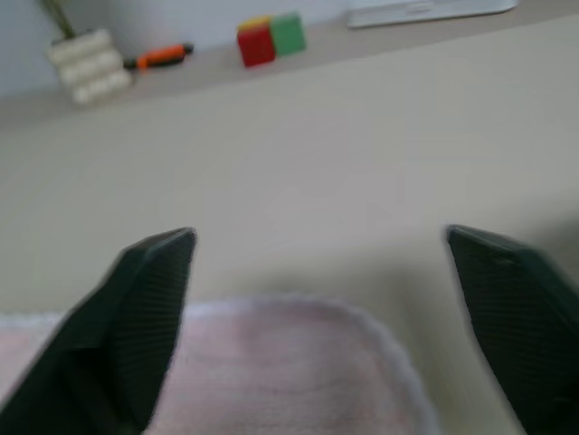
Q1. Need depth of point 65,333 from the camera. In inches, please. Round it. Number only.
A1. 2

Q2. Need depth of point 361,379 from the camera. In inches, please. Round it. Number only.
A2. 5

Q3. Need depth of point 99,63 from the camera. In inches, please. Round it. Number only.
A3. 19

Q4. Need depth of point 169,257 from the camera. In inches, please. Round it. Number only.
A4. 3

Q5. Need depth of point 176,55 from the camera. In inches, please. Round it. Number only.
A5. 22

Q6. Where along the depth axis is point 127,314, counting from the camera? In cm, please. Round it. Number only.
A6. 6

